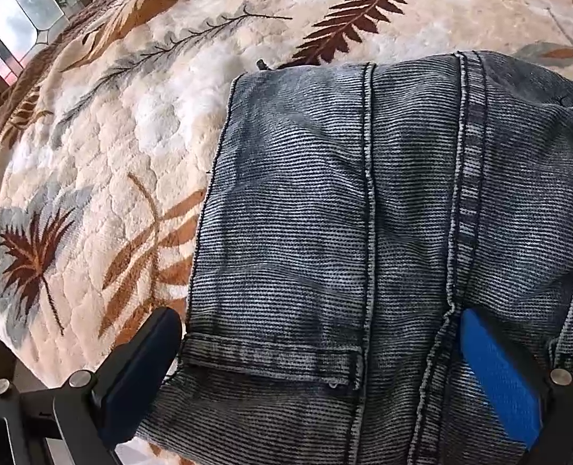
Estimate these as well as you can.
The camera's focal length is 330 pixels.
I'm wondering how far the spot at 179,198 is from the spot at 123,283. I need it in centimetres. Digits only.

5.4

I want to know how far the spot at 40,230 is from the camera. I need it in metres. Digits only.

0.188

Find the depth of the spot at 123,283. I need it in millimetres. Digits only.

152

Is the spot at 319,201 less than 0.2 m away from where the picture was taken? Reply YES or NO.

YES

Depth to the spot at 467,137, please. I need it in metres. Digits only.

0.089

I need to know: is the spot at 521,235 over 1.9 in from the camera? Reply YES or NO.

YES

